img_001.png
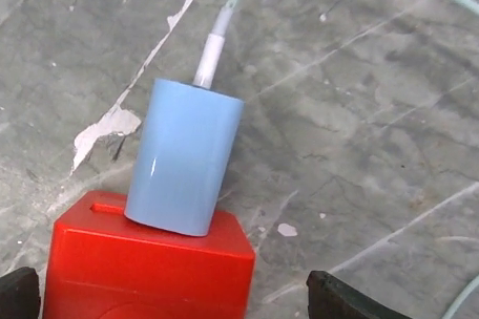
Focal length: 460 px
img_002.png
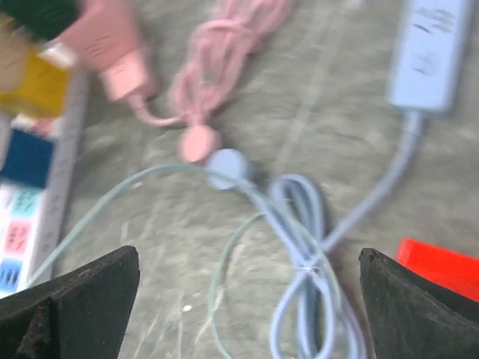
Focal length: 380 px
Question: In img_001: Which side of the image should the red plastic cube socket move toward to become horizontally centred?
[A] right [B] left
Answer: A

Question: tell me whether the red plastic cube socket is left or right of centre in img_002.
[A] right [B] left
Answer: A

